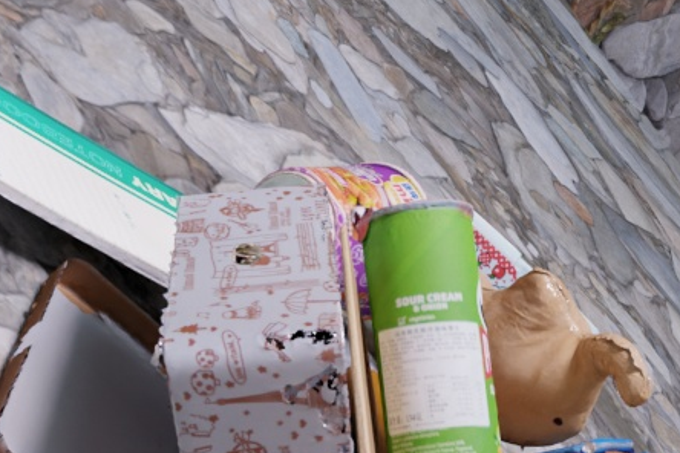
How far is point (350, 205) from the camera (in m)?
0.901
